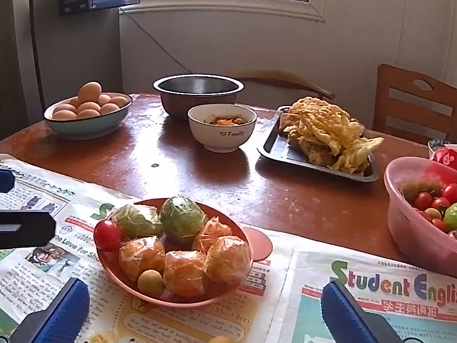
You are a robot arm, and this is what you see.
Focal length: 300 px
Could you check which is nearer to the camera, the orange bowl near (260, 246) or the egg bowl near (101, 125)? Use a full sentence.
Looking at the orange bowl near (260, 246) and the egg bowl near (101, 125), the camera sits closer to the orange bowl.
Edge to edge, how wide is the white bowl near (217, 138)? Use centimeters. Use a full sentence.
The estimated width of the white bowl near (217, 138) is 10.2 centimeters.
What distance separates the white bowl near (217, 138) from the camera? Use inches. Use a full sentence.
From where the picture was taken, the white bowl near (217, 138) is about 18.1 inches away.
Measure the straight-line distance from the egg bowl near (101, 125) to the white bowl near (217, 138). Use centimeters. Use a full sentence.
The distance from the egg bowl near (101, 125) to the white bowl near (217, 138) is 22.2 centimeters.
